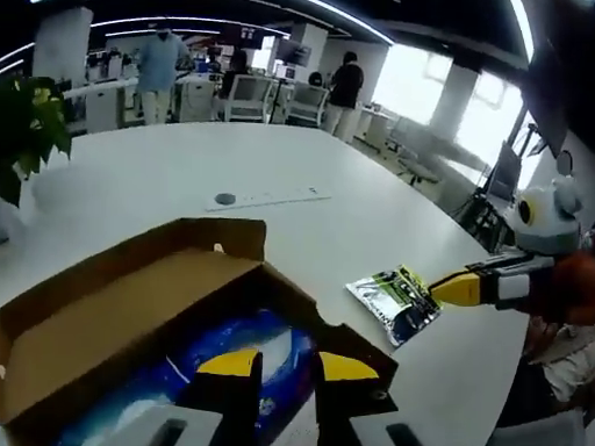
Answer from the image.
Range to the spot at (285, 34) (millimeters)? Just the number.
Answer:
4586
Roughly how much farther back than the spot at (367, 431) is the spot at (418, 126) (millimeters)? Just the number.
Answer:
3782
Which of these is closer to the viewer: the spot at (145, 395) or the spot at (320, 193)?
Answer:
spot at (145, 395)
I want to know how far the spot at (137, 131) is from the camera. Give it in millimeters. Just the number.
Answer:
668
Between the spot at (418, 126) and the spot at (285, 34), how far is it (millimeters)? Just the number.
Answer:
3767
